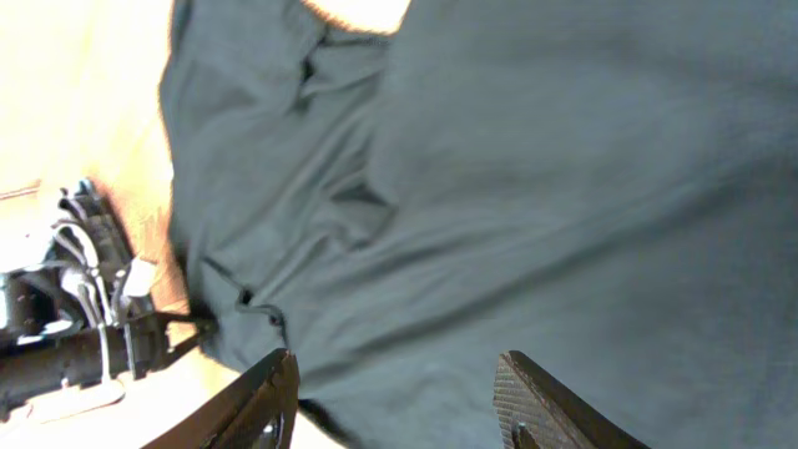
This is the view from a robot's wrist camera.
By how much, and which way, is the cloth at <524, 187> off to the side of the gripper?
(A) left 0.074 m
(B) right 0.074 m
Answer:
B
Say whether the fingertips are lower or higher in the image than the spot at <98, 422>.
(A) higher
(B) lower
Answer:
A
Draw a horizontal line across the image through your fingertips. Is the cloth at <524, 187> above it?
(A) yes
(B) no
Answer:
A
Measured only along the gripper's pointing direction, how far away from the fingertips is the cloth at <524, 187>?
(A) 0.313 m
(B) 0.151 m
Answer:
B
